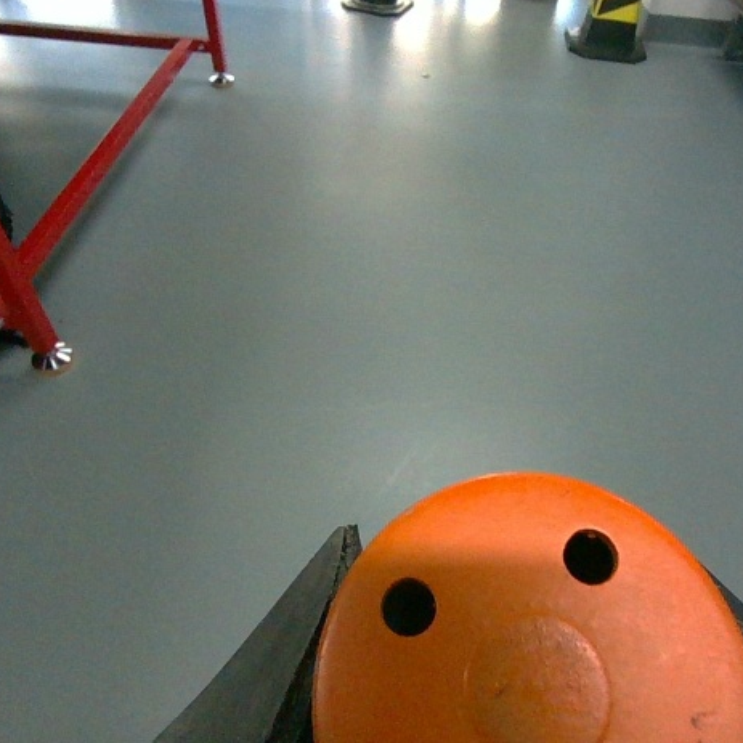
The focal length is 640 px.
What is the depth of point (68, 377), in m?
1.324
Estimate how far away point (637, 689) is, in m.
0.062
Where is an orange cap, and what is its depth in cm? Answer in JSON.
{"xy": [538, 631], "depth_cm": 6.4}
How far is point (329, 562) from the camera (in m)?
0.079
